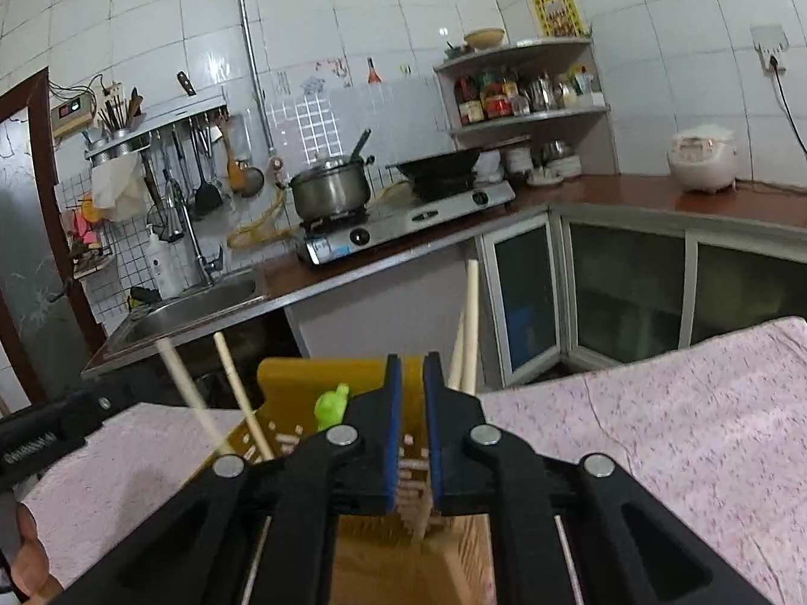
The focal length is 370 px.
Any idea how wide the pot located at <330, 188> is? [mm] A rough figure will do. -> 236 mm
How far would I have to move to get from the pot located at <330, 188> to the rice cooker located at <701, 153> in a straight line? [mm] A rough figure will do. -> 1136 mm
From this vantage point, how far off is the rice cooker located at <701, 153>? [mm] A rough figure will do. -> 808 mm
